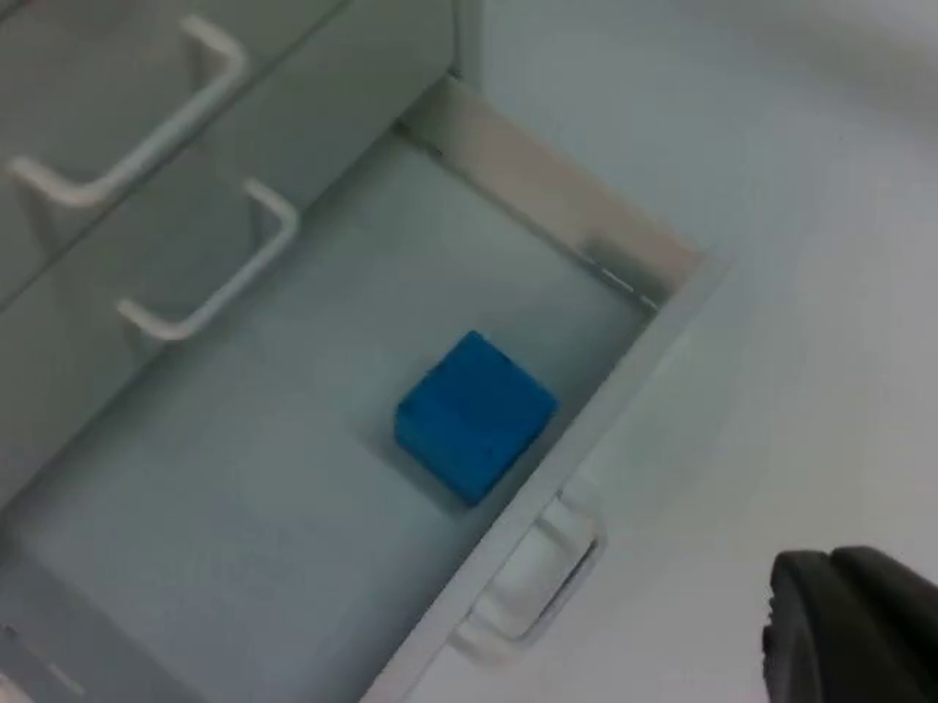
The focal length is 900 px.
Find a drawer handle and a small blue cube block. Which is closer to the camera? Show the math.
Drawer handle: pixel (157, 328), depth ≈ 31.0 cm
Small blue cube block: pixel (477, 410), depth ≈ 37.6 cm
Compare the depths: 31.0 < 37.6
Answer: drawer handle
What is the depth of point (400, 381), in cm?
44.2
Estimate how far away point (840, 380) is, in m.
0.435
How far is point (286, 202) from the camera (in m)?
0.340
